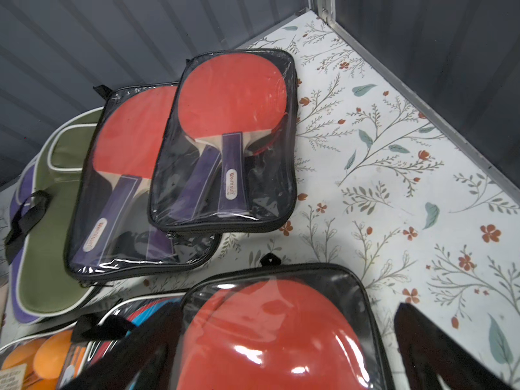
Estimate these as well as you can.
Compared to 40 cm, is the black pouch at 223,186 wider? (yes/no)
no
